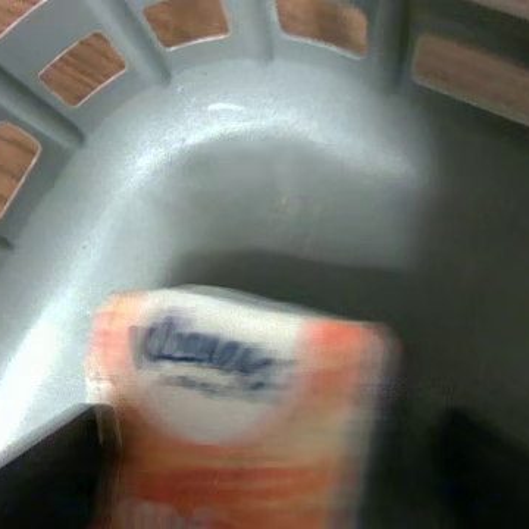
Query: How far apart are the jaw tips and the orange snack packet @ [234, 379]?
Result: 2.3 centimeters, roughly.
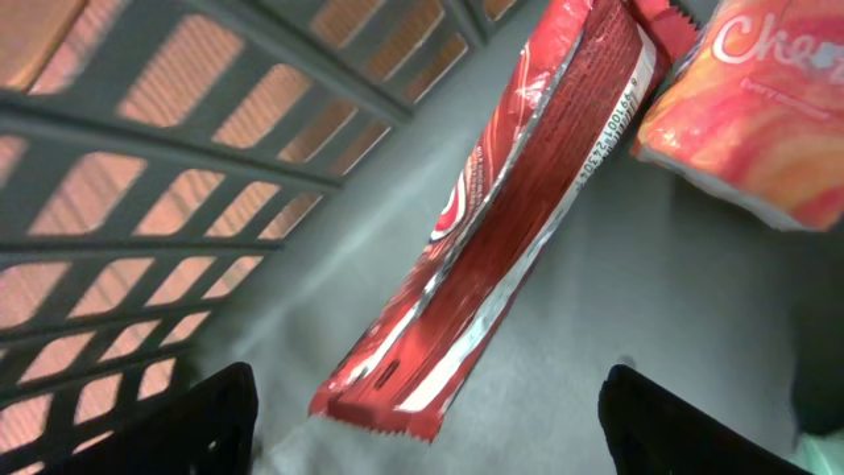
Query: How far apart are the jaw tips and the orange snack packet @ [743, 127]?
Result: 10.3 centimeters, roughly.
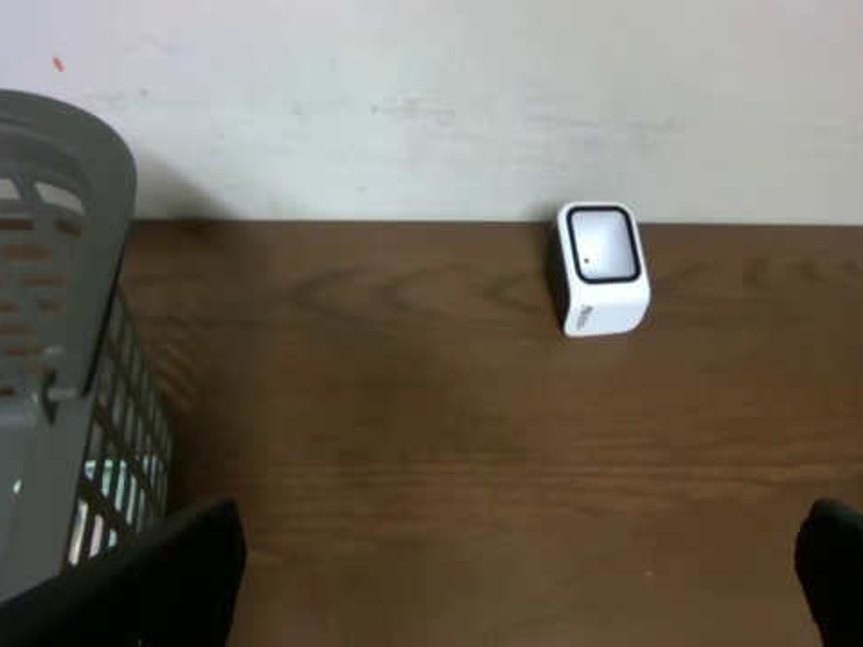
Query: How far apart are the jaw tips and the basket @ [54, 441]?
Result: 19.4 centimeters, roughly.
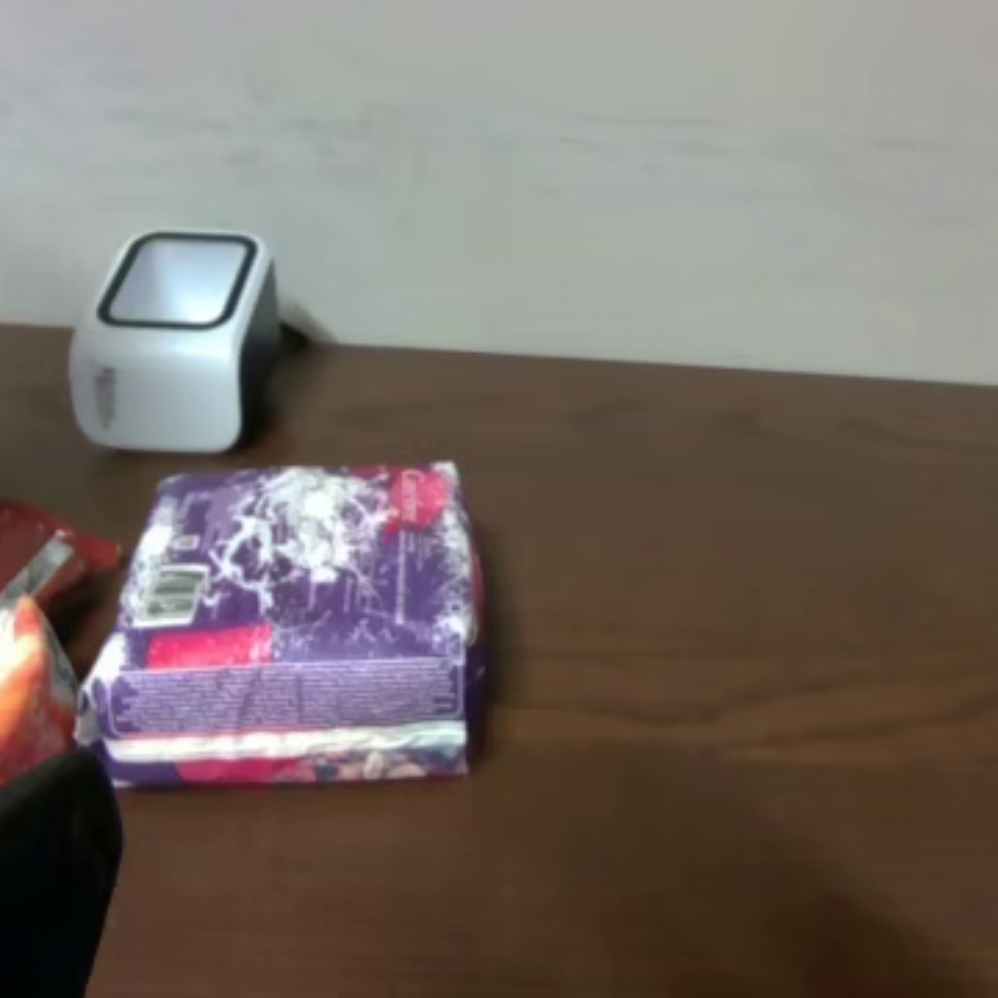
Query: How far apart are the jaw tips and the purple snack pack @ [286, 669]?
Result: 19.3 centimeters, roughly.
